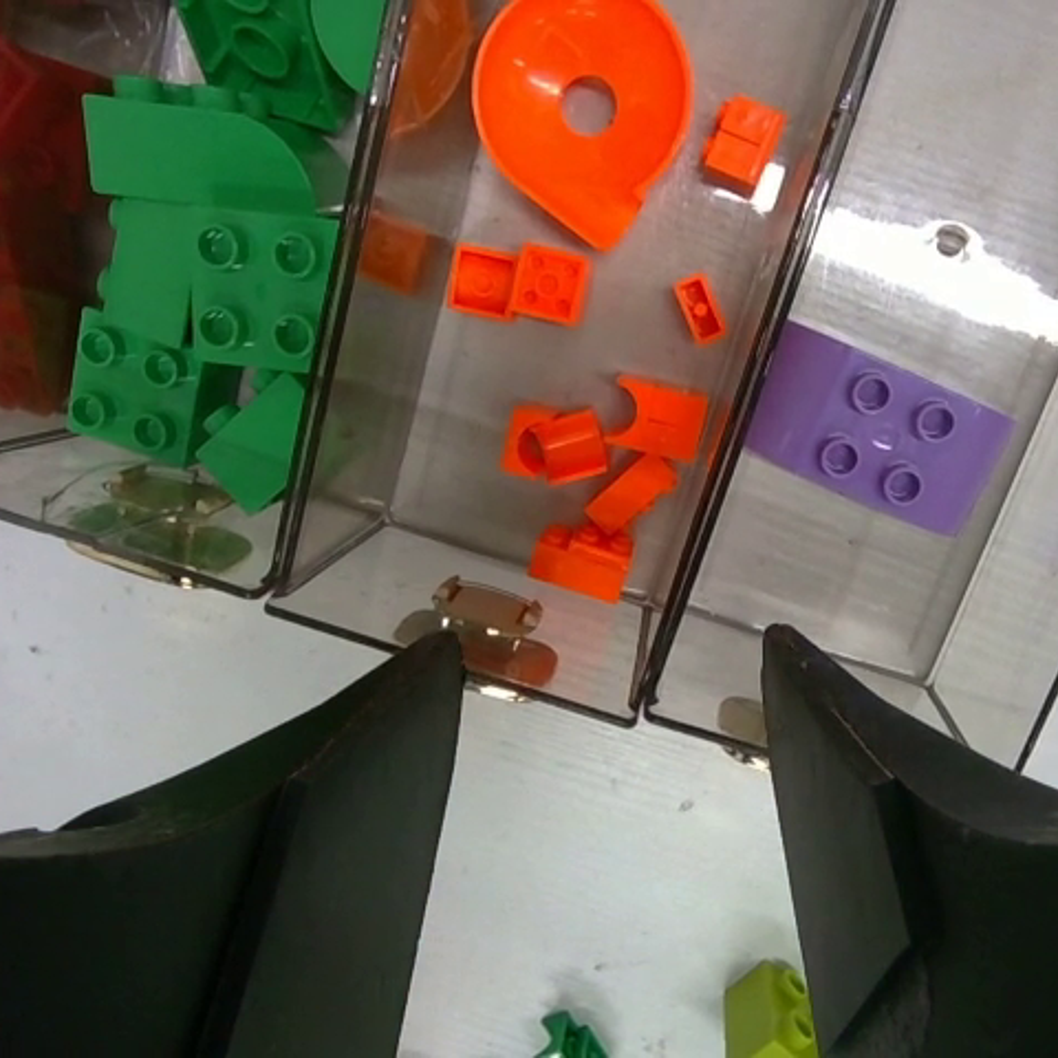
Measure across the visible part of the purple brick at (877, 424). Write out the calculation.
Real size ≈ 3.1 cm
Edge pixels: (846, 495), (903, 368)
Apparent size = √((903 − 846)² + (495 − 368)²) = 139 px
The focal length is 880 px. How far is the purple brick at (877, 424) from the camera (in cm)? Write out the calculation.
Distance from the camera = focal length × real size / apparent size = 880 × 3.1 / 139 = 19.6 cm
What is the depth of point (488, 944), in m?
0.270
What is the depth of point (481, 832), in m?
0.260
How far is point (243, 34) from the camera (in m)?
0.188
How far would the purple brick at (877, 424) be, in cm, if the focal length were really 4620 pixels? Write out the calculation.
Distance from the camera = focal length × real size / apparent size = 4620 × 3.1 / 139 = 103.0 cm
